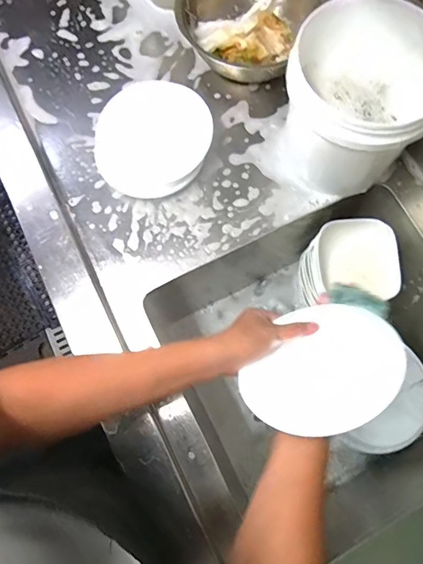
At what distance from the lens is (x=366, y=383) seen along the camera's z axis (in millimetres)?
411

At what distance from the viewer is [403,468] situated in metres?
0.77

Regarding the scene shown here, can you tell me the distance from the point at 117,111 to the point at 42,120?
17.2 cm

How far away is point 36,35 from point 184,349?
0.73 m

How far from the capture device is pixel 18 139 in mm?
716

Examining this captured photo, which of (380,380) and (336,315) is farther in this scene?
(336,315)

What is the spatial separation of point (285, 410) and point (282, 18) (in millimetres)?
744

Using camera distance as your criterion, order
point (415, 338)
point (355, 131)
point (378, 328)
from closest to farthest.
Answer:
point (378, 328), point (355, 131), point (415, 338)

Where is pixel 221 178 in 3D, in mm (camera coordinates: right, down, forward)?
(20, -185, 705)

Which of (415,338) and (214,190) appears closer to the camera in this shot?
(214,190)

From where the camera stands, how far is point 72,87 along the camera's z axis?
0.77 metres

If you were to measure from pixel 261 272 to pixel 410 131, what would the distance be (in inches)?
19.57

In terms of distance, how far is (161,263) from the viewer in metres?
0.67

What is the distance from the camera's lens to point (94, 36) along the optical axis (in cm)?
80.4

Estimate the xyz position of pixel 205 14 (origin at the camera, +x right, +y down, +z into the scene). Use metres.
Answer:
(-0.010, -0.515, 0.772)

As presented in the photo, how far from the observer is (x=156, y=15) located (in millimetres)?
791

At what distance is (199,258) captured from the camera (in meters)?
0.67

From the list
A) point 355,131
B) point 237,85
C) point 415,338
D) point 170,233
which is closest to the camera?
point 355,131

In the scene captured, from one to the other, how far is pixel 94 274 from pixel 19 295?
1061mm

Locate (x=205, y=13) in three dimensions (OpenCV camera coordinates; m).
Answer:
(-0.009, -0.517, 0.771)

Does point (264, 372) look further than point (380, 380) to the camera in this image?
Yes

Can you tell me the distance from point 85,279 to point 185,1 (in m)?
0.53

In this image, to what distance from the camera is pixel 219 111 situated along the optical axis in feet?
2.44
